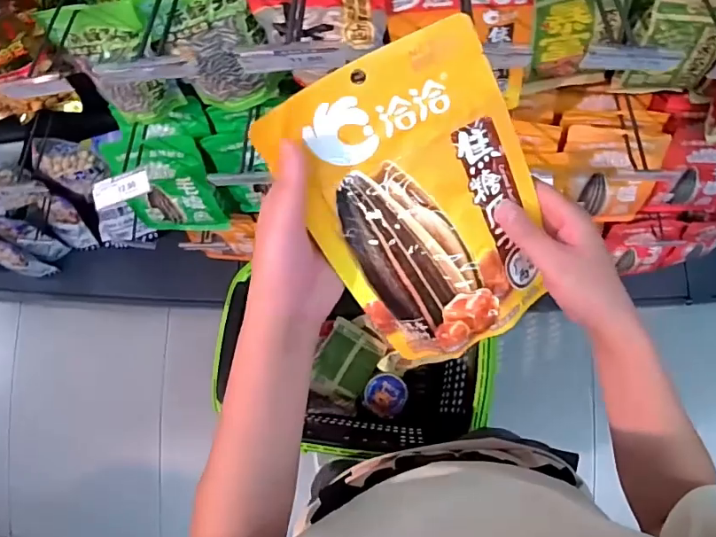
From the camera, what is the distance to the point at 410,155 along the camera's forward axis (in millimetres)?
337

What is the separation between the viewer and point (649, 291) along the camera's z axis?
4.322ft

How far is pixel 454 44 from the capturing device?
1.009 feet

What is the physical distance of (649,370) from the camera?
35.7cm

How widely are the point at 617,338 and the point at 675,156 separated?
1.964 feet

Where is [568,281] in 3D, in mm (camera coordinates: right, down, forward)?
(143, 11, 352)

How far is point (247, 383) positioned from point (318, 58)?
300mm

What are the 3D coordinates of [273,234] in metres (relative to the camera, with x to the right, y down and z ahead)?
(-0.053, -0.021, 0.336)

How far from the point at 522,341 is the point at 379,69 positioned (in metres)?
1.18

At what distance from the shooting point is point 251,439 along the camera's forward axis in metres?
0.37

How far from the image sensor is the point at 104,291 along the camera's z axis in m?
1.50

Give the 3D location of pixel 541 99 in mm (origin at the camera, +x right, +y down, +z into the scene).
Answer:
(296, -269, 813)

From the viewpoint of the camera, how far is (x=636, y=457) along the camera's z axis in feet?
1.26

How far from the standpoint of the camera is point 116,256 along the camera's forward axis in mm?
1477

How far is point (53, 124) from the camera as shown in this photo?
2.824 ft
